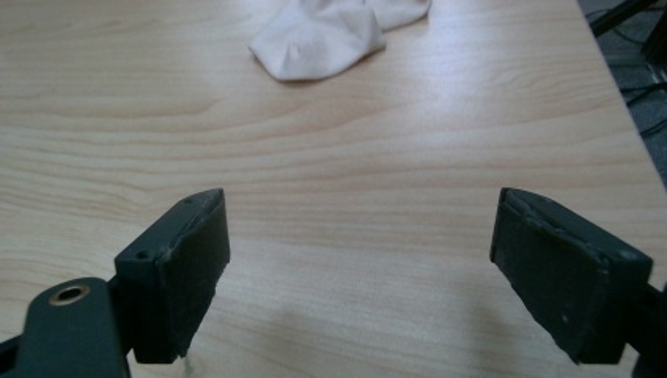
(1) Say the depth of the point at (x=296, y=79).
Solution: The depth is 198 millimeters.
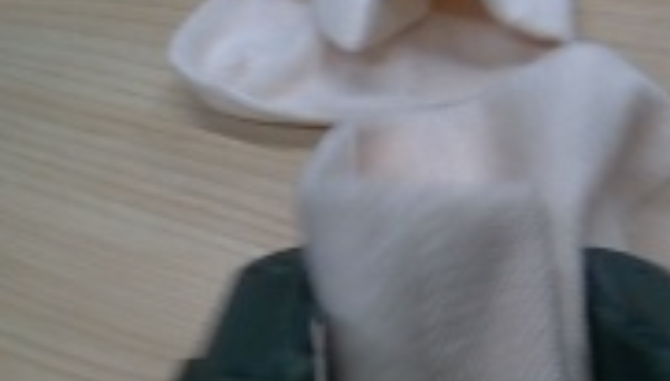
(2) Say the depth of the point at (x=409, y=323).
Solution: The depth is 90 millimeters.
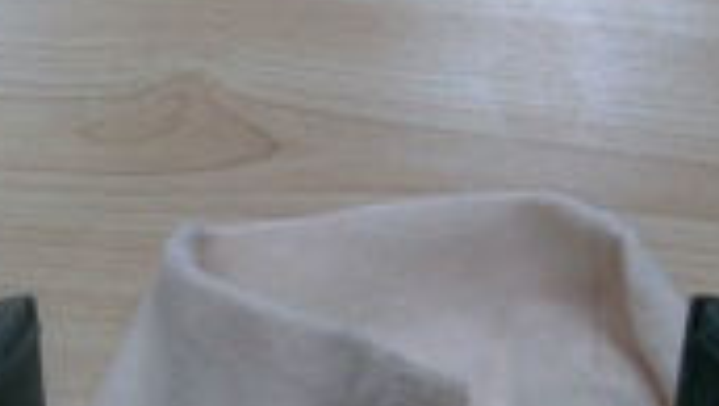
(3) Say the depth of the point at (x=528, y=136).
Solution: The depth is 177 millimeters.
